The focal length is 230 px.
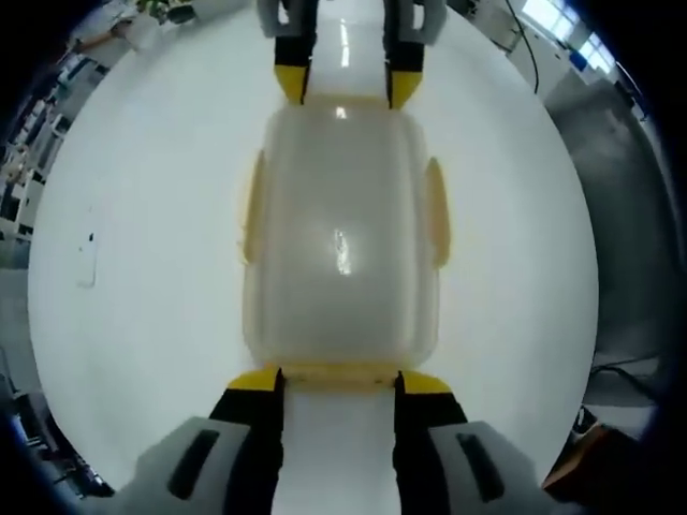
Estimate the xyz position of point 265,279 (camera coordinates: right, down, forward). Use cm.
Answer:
(-4.4, 0.8, 12.9)

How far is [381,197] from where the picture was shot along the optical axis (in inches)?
5.41

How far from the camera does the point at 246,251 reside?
13.2cm

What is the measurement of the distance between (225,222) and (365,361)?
0.124 m

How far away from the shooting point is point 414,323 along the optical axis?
5.04 inches

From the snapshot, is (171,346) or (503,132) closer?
(171,346)

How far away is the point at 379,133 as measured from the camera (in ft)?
0.471

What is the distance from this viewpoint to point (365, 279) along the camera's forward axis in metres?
0.130

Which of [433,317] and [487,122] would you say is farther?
[487,122]

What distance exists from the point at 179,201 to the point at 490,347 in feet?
0.833

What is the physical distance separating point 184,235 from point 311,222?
0.096m

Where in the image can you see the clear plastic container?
(341, 231)

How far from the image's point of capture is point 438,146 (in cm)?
14.6

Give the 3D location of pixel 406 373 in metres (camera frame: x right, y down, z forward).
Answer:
(0.031, 0.051, 0.096)

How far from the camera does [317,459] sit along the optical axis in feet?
0.381

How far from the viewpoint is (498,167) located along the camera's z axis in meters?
0.145

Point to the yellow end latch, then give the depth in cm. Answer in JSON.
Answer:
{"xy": [339, 374], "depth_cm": 11.7}

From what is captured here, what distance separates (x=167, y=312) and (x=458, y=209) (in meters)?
0.221

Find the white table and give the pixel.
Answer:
(140, 181)
